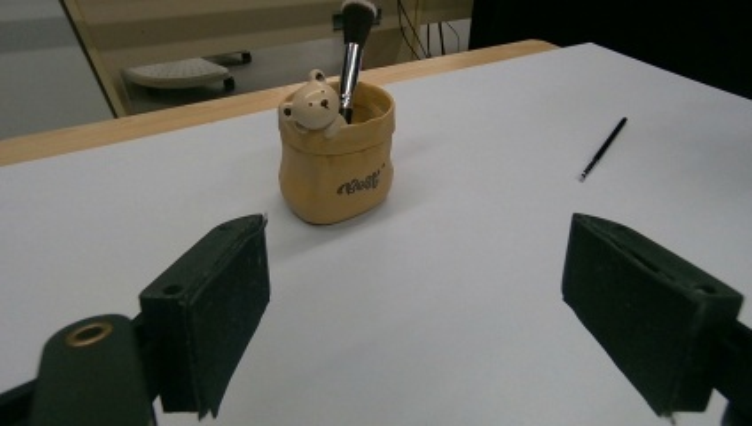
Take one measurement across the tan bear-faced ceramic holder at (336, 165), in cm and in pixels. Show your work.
Physical span: about 7.2 cm
Edge pixels: (282, 152), (389, 152)
Span in pixels = 389 - 282 = 107 px
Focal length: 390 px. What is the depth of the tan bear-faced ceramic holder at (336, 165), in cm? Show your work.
Distance = focal length * physical span / span in pixels = 390 * 7.2 / 107 = 26.2 cm
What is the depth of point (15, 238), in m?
0.261
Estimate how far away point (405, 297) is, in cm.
23.6
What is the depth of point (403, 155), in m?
0.354
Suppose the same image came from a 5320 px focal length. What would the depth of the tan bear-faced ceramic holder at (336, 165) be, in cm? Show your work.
Distance = focal length * physical span / span in pixels = 5320 * 7.2 / 107 = 358.0 cm
